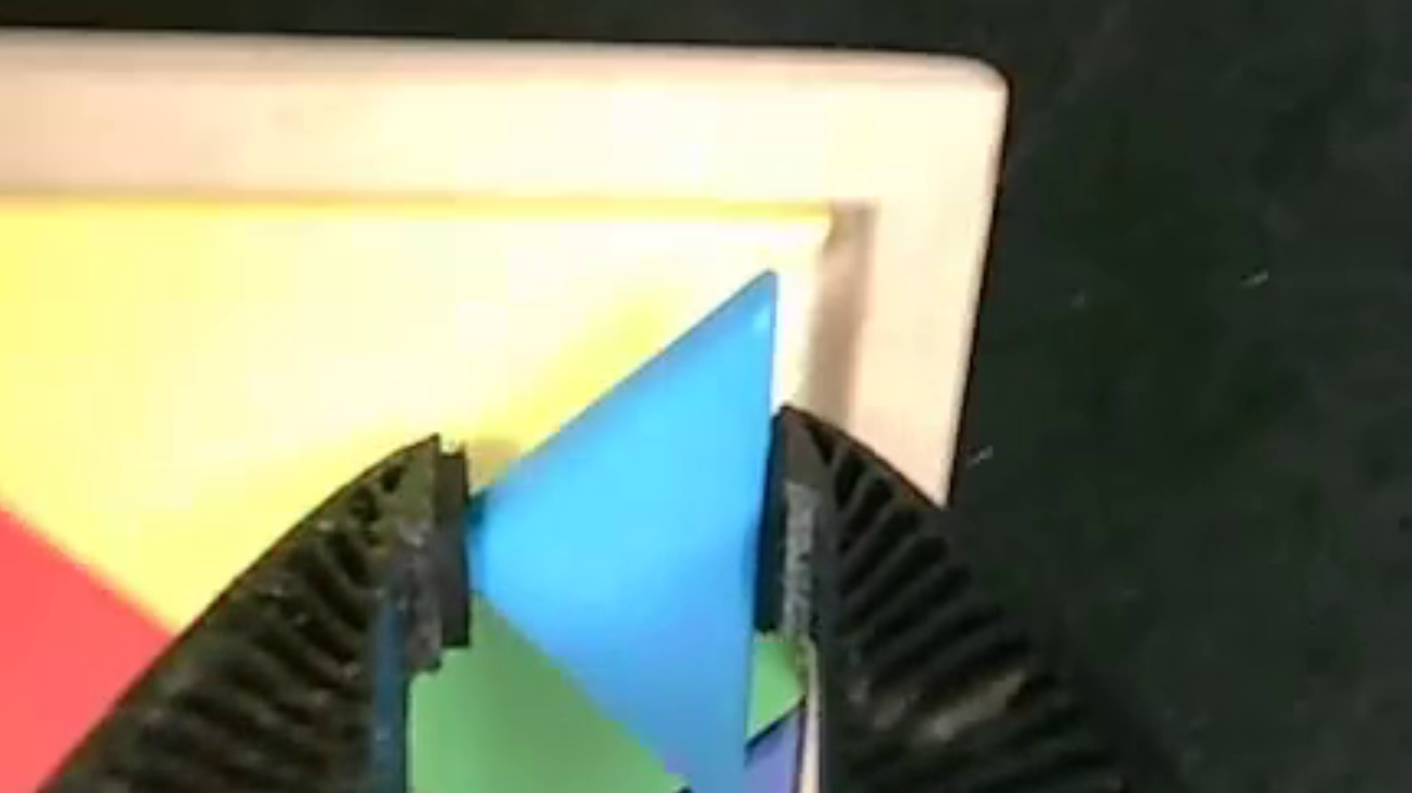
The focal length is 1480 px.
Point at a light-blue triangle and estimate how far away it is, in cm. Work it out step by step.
Position in the image: (627, 558)
Opposite edges: (474, 516), (758, 540)
Size in pixels = sqrt((758 - 474)^2 + (540 - 516)^2) = 285 px
Physical size ≈ 2.5 cm
Distance = focal length * physical size / size in pixels = 1480 * 2.5 / 285 = 13.0 cm
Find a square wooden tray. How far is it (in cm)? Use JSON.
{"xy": [329, 113], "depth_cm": 12.6}
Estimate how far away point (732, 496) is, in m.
0.128
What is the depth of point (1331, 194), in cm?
14.9
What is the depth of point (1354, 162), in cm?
14.8
